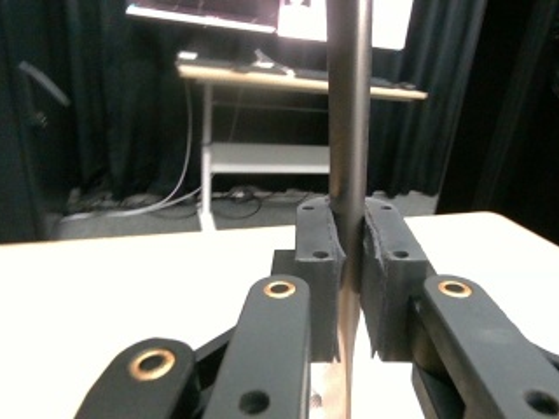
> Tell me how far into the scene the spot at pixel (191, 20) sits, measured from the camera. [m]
about 1.574 metres
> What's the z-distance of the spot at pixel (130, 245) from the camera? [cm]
about 45.9 centimetres
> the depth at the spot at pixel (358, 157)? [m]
about 0.090 metres
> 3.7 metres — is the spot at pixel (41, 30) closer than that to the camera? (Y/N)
Y
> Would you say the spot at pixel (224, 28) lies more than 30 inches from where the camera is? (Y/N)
Y
